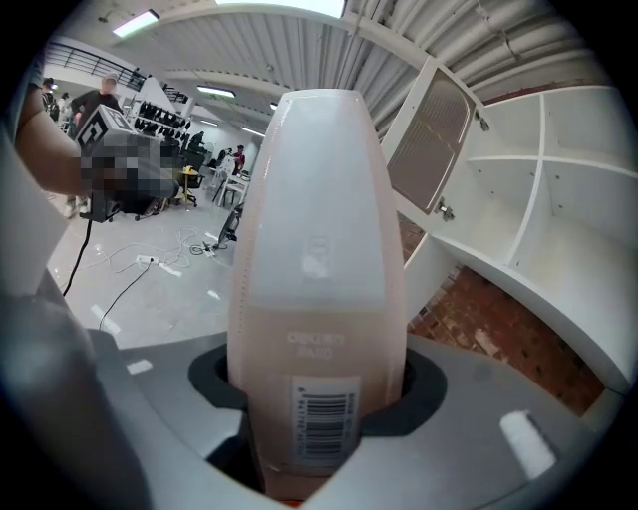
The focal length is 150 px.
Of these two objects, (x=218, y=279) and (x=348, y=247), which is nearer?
(x=348, y=247)

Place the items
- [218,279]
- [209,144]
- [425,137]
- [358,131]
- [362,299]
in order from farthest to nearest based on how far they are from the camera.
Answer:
1. [209,144]
2. [218,279]
3. [425,137]
4. [358,131]
5. [362,299]

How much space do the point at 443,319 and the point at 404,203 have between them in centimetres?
53.6

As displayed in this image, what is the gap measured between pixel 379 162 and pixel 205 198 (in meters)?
4.251

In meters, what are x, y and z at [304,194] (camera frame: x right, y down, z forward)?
(-0.007, -0.027, 0.068)

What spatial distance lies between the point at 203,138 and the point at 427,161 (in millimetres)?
6381

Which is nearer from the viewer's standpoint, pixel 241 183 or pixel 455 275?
pixel 455 275

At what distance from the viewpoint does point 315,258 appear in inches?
2.43

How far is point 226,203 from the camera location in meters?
3.363

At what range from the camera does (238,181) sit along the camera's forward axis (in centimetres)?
293.8

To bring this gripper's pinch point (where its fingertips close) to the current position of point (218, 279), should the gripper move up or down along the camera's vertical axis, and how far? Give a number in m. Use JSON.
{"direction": "down", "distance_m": 0.228}

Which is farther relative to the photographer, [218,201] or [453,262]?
[218,201]

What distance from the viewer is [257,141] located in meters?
3.867

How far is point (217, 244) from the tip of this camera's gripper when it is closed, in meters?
2.190

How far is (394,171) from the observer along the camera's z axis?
38.3cm

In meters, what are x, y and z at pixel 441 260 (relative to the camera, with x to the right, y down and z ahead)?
(0.482, 0.031, 0.496)

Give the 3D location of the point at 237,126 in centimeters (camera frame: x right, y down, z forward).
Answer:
(-255.7, -402.0, 358.0)

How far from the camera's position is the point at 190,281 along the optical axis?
117.2 centimetres

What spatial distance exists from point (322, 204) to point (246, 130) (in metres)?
5.691

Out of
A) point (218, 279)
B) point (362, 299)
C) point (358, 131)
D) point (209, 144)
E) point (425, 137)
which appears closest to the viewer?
point (362, 299)

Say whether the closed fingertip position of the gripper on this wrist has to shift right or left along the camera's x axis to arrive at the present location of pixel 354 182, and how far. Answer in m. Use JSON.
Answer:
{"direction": "right", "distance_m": 0.025}

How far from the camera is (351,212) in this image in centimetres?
6.7

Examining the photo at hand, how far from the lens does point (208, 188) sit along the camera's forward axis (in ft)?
11.611

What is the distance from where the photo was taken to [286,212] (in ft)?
0.217

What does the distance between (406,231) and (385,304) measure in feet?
3.740

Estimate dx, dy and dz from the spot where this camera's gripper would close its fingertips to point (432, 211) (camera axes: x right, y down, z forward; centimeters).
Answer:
(38.4, -18.9, 31.5)

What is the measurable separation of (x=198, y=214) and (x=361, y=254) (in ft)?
10.475
